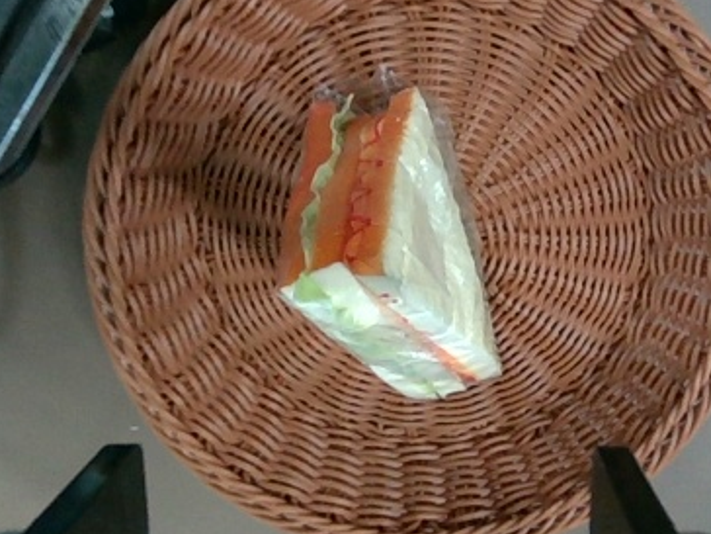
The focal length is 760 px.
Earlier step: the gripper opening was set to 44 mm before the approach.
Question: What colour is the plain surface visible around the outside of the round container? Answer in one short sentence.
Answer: The surface is grey.

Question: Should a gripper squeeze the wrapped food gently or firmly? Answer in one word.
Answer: Gently

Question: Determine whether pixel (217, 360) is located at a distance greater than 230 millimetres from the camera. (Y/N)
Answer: Y

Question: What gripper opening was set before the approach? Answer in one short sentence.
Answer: The gripper opening was set to 44 mm.

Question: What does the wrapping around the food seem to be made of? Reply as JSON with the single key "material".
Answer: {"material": "clear plastic"}

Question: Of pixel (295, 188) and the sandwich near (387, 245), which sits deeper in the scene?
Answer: pixel (295, 188)

